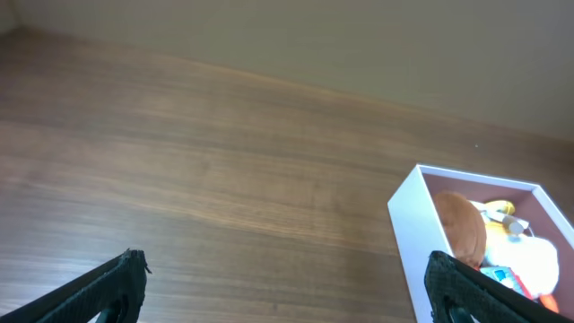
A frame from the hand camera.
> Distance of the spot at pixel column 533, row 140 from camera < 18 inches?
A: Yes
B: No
B
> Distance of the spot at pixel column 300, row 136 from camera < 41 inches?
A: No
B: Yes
B
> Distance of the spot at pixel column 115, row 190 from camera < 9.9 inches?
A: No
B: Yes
A
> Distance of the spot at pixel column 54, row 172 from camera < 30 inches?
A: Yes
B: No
A
